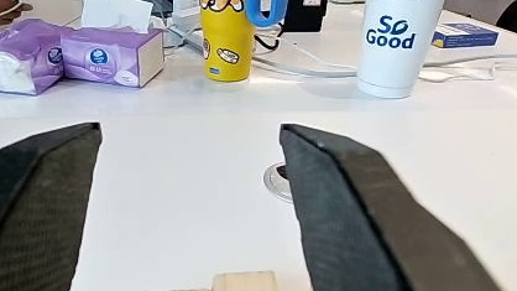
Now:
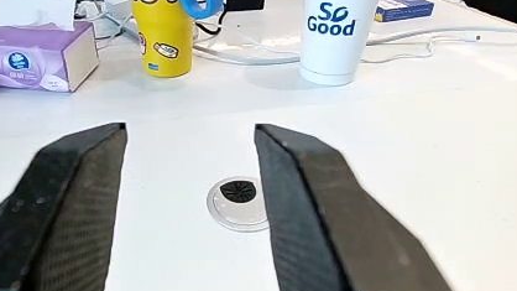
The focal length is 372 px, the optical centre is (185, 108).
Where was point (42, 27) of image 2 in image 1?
[121, 30]
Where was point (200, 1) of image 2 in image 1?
[264, 12]
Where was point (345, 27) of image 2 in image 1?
[404, 41]
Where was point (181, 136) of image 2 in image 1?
[239, 128]
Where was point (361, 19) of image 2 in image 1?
[421, 33]
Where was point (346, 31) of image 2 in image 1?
[406, 44]
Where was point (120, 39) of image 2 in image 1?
[182, 49]
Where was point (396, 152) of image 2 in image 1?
[452, 158]
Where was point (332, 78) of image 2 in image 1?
[389, 91]
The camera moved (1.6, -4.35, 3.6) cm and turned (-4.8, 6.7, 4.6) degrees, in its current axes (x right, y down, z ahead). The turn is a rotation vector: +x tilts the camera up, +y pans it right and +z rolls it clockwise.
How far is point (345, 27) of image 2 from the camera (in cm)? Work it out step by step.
In image 1: (404, 41)
Lens distortion: small
Corrected for the turn = (404, 41) rotated by (4.8, -6.7, -4.6) degrees = (346, -2)
Shift in y = -2 − 27 = -29 px
Pixels from centre = -2 − 108 = -110 px
Depth = (focal length × move down − pixels from centre × move ahead) ÷ shift = (372 × (-4.35) − (-110) × 3.6) ÷ (-29) = (-1618.2 − (-396)) ÷ (-29) = -1222.2 ÷ (-29) = 42.1 cm
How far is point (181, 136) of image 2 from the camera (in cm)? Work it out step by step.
In image 1: (239, 128)
Lens distortion: small
Corrected for the turn = (239, 128) rotated by (4.8, -6.7, -4.6) degrees = (195, 94)
Shift in y = 94 − 136 = -42 px
Pixels from centre = 94 − 108 = -14 px
Depth = (focal length × move down − pixels from centre × move ahead) ÷ shift = (372 × (-4.35) − (-14) × 3.6) ÷ (-42) = (-1618.2 − (-50.4)) ÷ (-42) = -1567.8 ÷ (-42) = 37.3 cm
